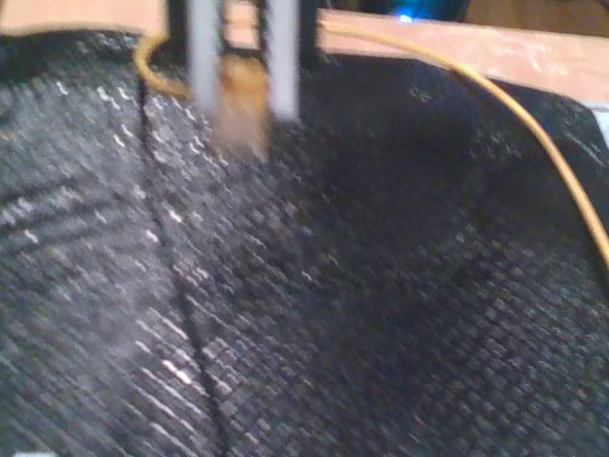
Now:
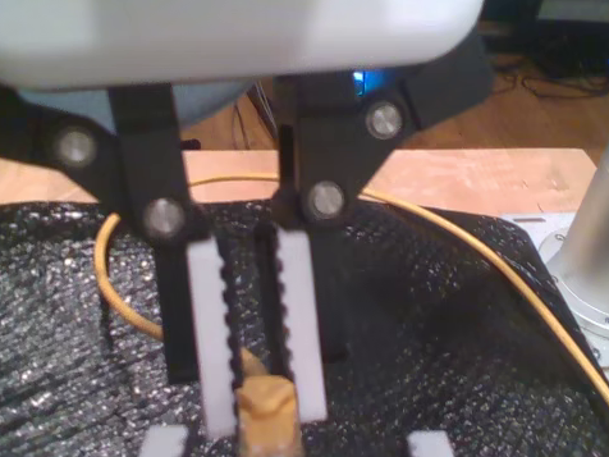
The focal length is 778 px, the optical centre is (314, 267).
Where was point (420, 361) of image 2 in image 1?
[473, 222]
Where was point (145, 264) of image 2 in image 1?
hidden
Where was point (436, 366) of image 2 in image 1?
[489, 229]
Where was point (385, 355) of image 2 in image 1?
[439, 212]
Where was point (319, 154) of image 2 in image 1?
out of view
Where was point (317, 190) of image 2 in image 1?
out of view
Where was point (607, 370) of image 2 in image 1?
out of view
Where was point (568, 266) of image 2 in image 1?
out of view
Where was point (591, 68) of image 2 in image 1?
out of view
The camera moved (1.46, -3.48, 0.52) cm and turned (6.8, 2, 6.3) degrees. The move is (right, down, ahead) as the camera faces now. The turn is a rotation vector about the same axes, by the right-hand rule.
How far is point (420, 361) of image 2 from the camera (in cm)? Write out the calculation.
Same point in image 1: (473, 222)
Lens distortion: small
Corrected for the turn = (473, 222) rotated by (-6.8, -2, -6.3) degrees = (444, 299)
Disparity in y = 299 - 361 = -62 px
Pixels from centre = 299 - 267 = 32 px
Depth = (focal length * move down - pixels from centre * move ahead) / disparity = (778 * (-3.48) - 32 * 0.52) / (-62) = (-2707.44 - 16.64) / (-62) = -2724.08 / (-62) = 43.9 cm
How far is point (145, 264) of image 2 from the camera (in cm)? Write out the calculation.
Same point in image 1: hidden, so can't triangulate
Depth ~ 46.5 cm
